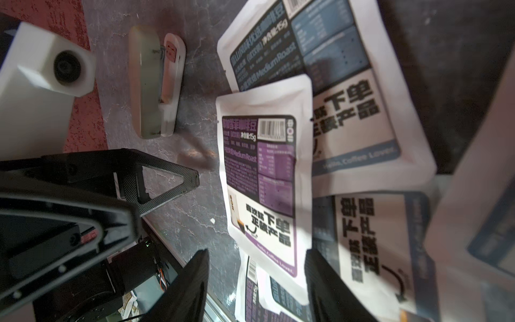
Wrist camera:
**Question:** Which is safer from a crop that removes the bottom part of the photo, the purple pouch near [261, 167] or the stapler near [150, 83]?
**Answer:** the stapler

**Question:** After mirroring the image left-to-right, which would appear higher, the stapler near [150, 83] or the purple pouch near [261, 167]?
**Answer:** the stapler

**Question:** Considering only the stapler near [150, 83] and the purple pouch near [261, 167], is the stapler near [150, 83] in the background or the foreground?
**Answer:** the background

